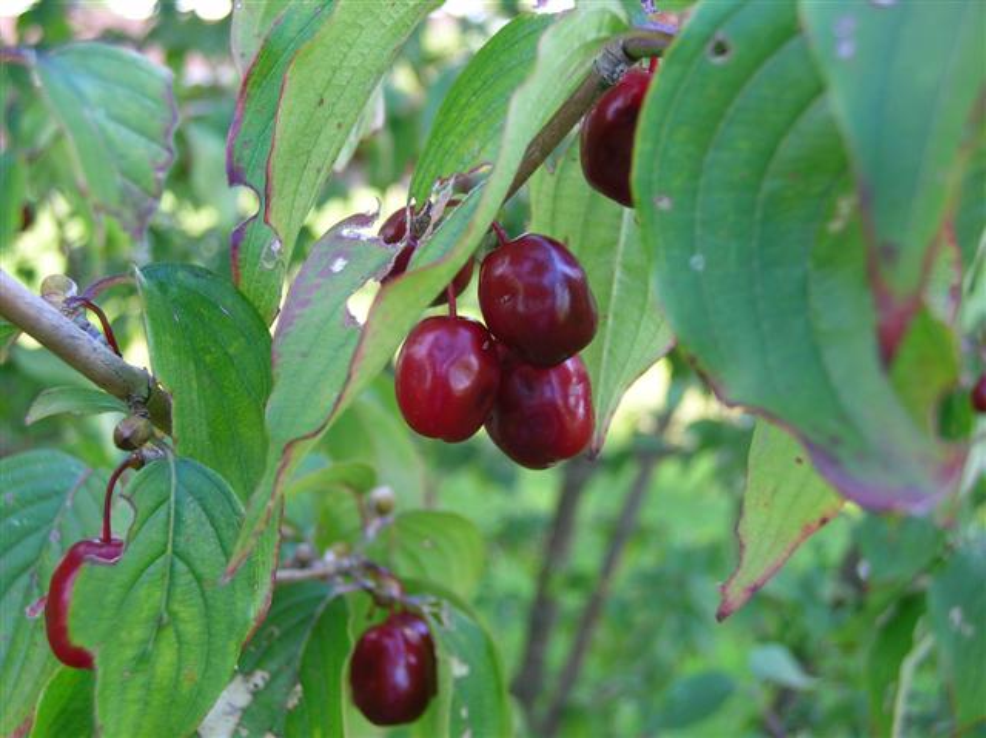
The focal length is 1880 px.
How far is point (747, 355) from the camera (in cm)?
19.1
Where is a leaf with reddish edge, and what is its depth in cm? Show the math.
Location: (311, 356)
Edges: (234, 566), (361, 214)
Span in pixels = sqrt((361 - 234)**2 + (566 - 214)**2) = 374 px
True span ~ 4.2 cm
Depth = focal length * true span / span in pixels = 1880 * 4.2 / 374 = 21.1 cm
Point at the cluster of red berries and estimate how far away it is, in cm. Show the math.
Location: (504, 352)
Edges: (495, 225), (519, 462)
Span in pixels = sqrt((519 - 495)**2 + (462 - 225)**2) = 238 px
True span ~ 3.1 cm
Depth = focal length * true span / span in pixels = 1880 * 3.1 / 238 = 24.5 cm
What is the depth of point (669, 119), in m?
0.198
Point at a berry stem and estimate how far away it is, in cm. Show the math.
Location: (110, 486)
Edges: (102, 540), (131, 453)
Span in pixels = sqrt((131 - 102)**2 + (540 - 453)**2) = 92 px
True span ~ 1.3 cm
Depth = focal length * true span / span in pixels = 1880 * 1.3 / 92 = 26.6 cm
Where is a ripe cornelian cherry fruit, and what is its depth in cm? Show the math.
Location: (613, 136)
Edges: (603, 193), (630, 70)
Span in pixels = sqrt((630 - 603)**2 + (193 - 70)**2) = 126 px
True span ~ 1.6 cm
Depth = focal length * true span / span in pixels = 1880 * 1.6 / 126 = 23.9 cm
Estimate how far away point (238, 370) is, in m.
0.254
